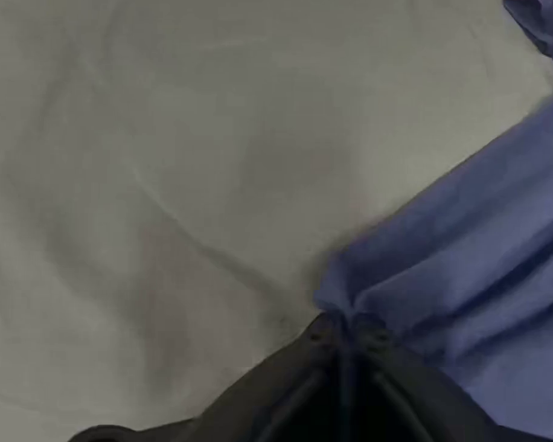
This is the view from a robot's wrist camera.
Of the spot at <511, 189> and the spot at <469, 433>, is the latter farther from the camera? No.
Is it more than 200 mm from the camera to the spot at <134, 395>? No.
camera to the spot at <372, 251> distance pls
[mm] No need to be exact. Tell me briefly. The distance between the lens and the spot at <372, 251> is 121 mm.
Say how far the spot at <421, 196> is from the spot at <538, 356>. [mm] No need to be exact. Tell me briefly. Going straight from the spot at <421, 196> to the spot at <538, 356> covers 90 mm.
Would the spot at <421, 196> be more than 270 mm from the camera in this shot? No.
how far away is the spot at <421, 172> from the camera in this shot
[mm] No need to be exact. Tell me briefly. The spot at <421, 172> lies at roughly 127 mm from the camera.
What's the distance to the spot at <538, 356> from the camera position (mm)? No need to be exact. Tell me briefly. The estimated depth of the spot at <538, 356> from the camera is 111 mm.
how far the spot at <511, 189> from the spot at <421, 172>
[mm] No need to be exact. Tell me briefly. A string stretched from the spot at <511, 189> to the spot at <421, 172> would measure 43 mm.
